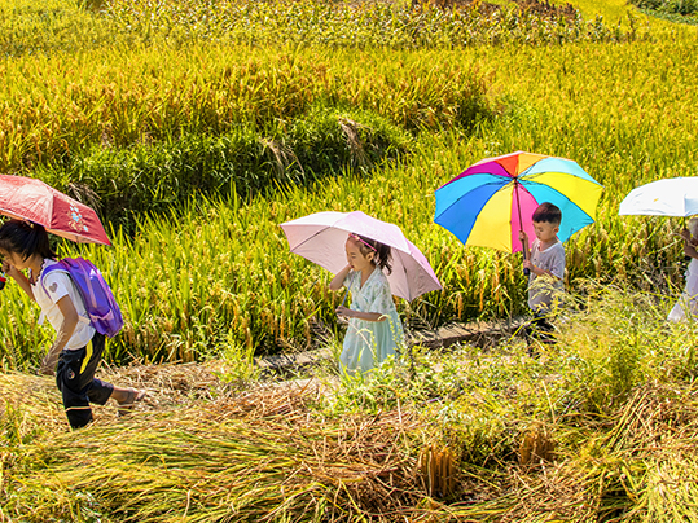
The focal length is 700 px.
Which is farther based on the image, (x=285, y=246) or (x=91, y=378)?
(x=285, y=246)

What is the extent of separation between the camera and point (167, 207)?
747 centimetres

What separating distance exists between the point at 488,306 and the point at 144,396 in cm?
272

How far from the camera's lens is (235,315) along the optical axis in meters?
4.61

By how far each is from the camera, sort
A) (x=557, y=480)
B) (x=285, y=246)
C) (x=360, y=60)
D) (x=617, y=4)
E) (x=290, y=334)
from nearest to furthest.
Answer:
(x=557, y=480) → (x=290, y=334) → (x=285, y=246) → (x=360, y=60) → (x=617, y=4)

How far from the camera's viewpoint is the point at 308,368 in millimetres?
4546

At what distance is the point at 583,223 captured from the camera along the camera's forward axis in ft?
15.5

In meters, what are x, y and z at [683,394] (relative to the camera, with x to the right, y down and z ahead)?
(1.52, 0.60, 3.33)

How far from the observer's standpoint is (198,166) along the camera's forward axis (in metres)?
7.80

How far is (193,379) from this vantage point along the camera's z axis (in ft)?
13.1

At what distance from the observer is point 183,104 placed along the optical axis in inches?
310

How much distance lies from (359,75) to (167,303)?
6063 millimetres

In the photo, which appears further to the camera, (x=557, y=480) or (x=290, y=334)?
(x=290, y=334)

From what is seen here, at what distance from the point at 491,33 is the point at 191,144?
10220mm

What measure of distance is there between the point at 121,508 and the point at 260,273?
239cm

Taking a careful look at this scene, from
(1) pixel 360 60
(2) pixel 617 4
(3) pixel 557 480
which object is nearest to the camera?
(3) pixel 557 480

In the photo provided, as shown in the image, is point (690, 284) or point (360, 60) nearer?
point (690, 284)

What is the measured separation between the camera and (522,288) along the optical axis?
5.53 meters

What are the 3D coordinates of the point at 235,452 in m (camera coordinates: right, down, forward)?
(-0.49, 0.82, 3.00)

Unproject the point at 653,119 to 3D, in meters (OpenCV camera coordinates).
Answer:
(3.61, -1.70, 8.50)

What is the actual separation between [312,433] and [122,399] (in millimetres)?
1188

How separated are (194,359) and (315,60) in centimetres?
674

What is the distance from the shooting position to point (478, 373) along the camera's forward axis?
3615 mm
